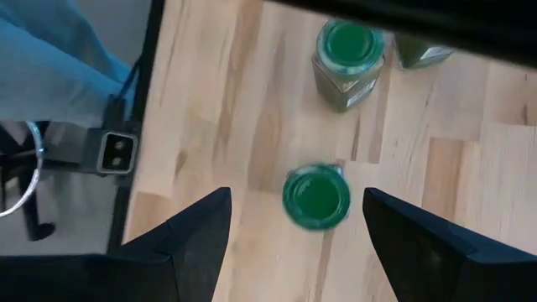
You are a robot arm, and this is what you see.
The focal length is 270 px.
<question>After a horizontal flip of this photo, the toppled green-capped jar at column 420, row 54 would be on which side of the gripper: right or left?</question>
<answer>left</answer>
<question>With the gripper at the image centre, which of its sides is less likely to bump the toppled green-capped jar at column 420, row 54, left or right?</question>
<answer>left</answer>
